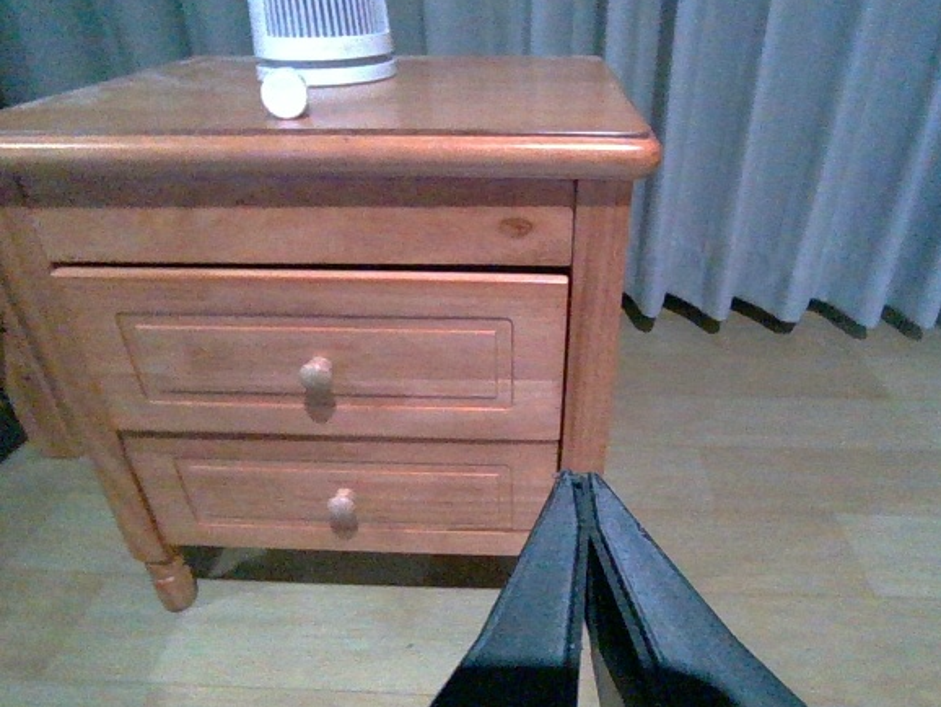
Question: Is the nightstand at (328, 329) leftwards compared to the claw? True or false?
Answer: True

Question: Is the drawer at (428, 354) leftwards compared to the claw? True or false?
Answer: True

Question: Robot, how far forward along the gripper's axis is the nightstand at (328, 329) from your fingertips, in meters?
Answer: 0.361m

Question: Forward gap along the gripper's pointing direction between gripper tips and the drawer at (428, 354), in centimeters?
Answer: 35.8cm

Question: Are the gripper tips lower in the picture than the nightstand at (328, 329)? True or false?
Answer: True

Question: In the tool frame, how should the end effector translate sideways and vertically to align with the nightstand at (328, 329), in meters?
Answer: Left: 0.157m and down: 0.165m

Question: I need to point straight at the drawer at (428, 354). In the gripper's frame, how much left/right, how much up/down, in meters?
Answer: Left: 0.081m and down: 0.185m

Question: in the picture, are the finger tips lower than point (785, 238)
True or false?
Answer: True

